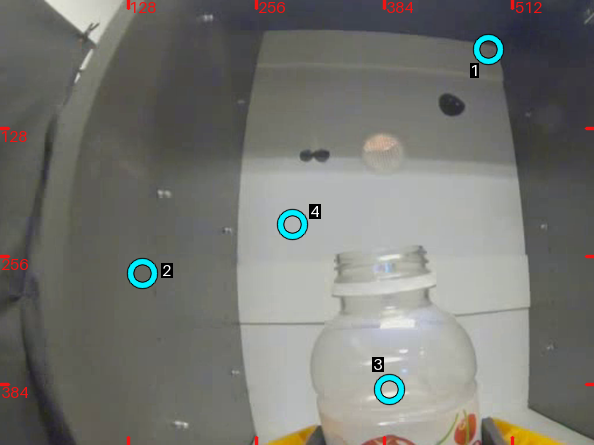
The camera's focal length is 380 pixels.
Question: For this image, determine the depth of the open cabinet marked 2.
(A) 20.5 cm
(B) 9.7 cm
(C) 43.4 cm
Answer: A

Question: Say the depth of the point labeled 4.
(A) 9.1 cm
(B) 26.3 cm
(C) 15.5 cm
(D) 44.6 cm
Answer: D

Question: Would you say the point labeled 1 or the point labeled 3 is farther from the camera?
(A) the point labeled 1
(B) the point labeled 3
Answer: A

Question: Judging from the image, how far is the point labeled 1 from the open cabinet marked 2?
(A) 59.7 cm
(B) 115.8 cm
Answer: A

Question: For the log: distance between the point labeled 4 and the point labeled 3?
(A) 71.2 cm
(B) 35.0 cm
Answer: B

